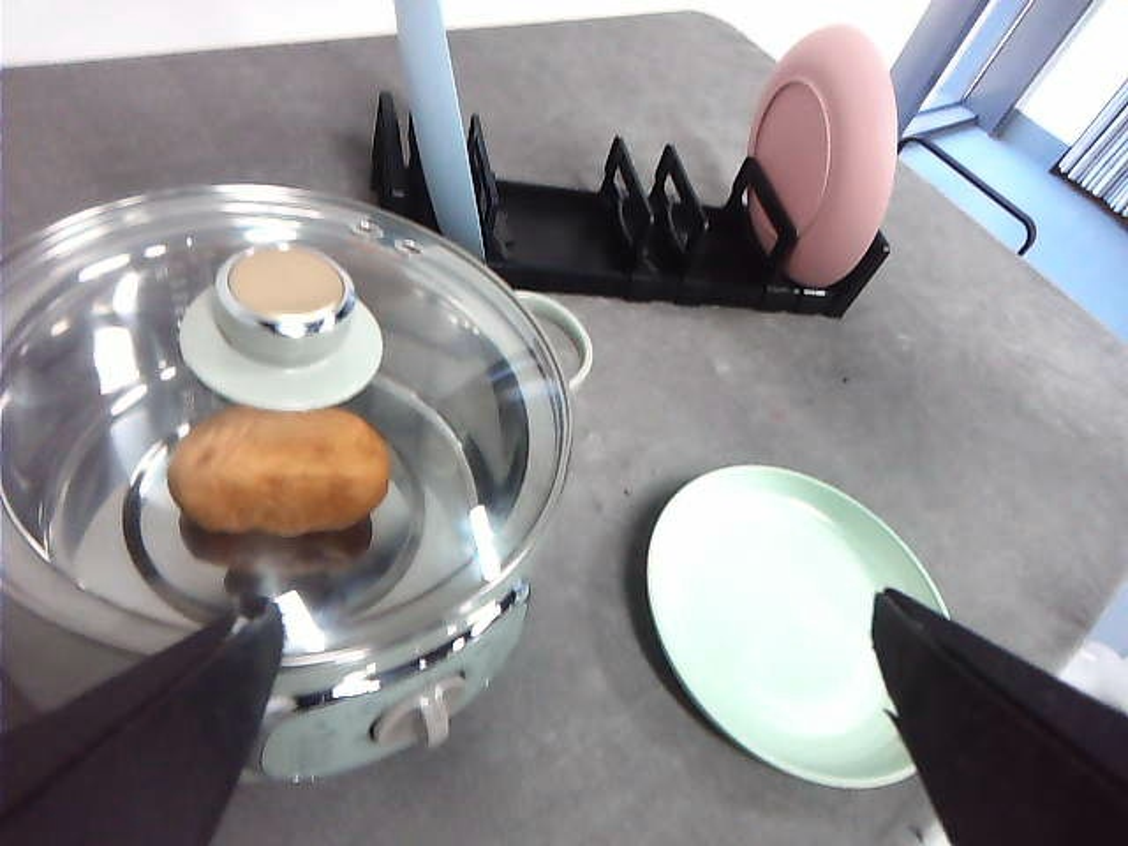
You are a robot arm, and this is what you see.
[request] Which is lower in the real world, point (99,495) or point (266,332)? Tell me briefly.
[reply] It's point (99,495).
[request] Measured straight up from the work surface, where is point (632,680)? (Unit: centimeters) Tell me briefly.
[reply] Its height is 0.0 cm.
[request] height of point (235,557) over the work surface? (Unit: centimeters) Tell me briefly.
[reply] Its height is 3.0 cm.
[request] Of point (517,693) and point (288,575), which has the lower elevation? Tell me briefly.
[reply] It's point (517,693).
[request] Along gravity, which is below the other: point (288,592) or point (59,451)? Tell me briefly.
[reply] Point (288,592) is lower.
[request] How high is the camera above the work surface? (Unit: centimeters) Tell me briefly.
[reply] The camera is at 40.3 cm.
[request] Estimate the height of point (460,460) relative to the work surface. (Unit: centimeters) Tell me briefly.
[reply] It's 4.1 cm up.
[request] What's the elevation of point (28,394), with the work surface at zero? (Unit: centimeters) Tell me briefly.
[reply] It's 10.8 cm up.
